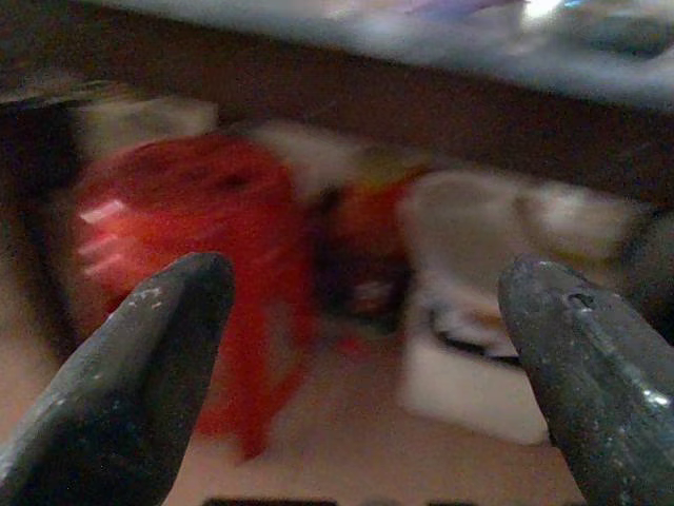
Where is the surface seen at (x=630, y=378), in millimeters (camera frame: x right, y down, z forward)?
(42, 18, 61)

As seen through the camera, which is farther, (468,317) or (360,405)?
(360,405)

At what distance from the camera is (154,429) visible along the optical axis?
0.06m

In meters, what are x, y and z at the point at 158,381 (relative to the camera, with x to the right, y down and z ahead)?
(-0.028, 0.019, 0.064)

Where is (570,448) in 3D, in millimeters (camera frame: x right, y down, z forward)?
(39, 33, 73)

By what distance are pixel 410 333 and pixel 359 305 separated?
12.5 cm

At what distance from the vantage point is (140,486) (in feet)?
0.21

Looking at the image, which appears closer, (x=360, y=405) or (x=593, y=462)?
(x=593, y=462)

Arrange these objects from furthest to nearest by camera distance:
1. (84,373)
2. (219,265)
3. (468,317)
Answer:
(468,317) > (219,265) > (84,373)

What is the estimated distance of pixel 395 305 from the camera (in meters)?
0.93

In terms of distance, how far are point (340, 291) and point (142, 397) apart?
89.2cm

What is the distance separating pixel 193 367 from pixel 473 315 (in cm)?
65.1

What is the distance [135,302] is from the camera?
0.235ft

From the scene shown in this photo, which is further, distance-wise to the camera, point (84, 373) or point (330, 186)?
point (330, 186)

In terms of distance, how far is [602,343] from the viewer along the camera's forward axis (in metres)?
0.07

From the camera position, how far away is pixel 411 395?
2.896 feet

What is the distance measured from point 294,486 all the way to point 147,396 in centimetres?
77.7

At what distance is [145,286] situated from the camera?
0.249 ft

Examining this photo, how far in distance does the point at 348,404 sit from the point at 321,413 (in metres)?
0.06

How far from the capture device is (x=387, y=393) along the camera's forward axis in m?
0.88

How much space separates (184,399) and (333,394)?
32.54 inches

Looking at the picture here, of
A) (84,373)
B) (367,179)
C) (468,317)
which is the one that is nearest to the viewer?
(84,373)

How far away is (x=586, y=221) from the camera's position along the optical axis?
82.9 centimetres
